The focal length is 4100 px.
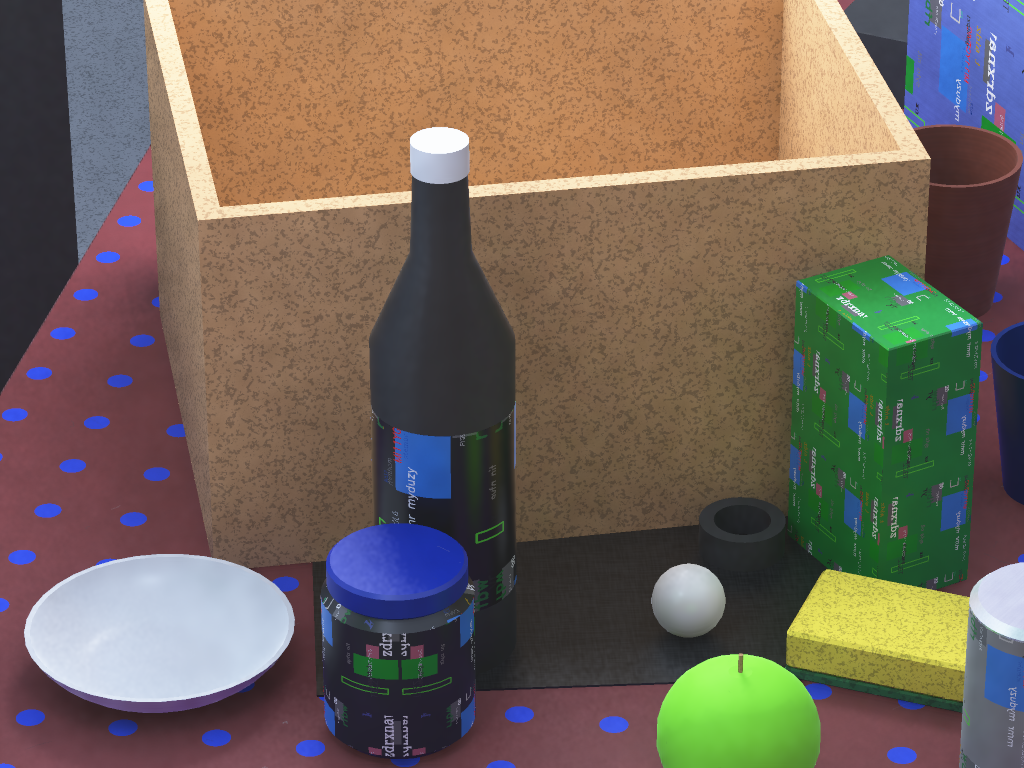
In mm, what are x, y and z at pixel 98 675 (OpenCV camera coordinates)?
(-220, 155, 2183)

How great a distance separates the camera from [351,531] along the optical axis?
228.0cm

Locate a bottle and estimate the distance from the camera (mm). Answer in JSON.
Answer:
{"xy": [448, 393], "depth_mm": 2097}

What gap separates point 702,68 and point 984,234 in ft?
0.653

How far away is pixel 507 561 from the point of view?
7.123 ft

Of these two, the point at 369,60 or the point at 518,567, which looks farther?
the point at 369,60

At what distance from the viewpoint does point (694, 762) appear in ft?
6.697

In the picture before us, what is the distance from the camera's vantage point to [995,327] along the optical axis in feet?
8.265

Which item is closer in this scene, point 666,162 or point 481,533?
point 481,533

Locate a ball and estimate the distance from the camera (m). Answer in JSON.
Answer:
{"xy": [688, 600], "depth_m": 2.193}

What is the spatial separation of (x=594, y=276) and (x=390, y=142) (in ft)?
0.984

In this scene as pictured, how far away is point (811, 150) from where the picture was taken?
2450 millimetres

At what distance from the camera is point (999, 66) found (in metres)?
2.583

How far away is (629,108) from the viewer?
250.5 cm

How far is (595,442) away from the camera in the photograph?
7.479 feet

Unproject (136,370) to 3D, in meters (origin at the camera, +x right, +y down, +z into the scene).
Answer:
(-0.227, -0.008, 2.477)

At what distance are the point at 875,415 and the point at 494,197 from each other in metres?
0.235

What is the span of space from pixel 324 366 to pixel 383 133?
0.973 feet

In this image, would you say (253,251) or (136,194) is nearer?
(253,251)
